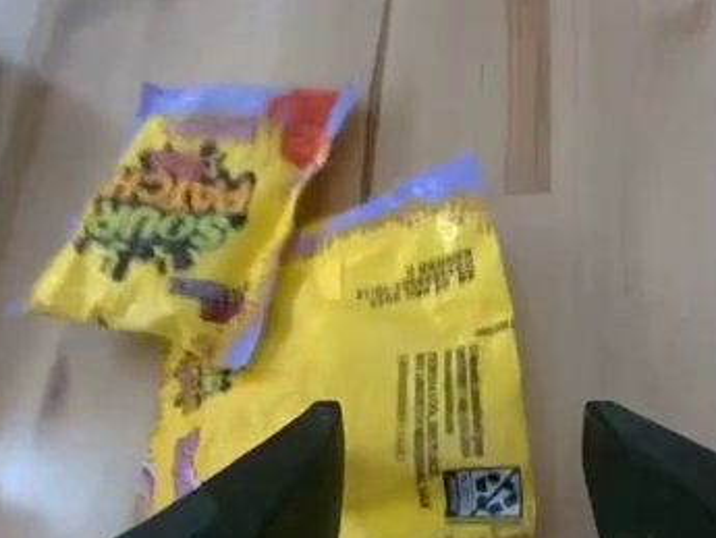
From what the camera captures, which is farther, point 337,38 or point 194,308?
point 337,38

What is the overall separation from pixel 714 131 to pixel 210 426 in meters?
0.121

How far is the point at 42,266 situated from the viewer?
0.202 m

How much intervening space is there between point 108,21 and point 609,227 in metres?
0.188

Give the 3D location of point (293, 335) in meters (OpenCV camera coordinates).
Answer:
(-0.013, 0.014, 0.137)

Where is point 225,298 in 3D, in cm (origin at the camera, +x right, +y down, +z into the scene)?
(-2.8, 0.6, 14.5)

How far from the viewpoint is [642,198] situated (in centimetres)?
13.9

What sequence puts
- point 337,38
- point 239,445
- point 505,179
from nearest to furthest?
point 239,445
point 505,179
point 337,38

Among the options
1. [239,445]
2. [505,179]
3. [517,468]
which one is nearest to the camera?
[517,468]

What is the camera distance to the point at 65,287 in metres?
0.155

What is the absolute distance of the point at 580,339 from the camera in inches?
5.18

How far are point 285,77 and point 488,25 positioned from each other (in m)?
0.059

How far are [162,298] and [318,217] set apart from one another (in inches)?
1.65

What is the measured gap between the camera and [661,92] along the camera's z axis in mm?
148

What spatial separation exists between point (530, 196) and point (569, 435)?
2.13 inches

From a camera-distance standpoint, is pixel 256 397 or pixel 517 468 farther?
pixel 256 397

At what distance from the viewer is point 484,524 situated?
103mm

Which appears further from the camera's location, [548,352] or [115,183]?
[115,183]

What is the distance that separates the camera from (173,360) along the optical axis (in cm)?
14.7

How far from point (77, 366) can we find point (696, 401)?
5.86 inches

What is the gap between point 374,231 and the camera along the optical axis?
5.58 inches

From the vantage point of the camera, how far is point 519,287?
0.464 ft

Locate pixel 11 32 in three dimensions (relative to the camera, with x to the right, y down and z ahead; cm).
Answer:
(-12.8, -8.7, 26.3)
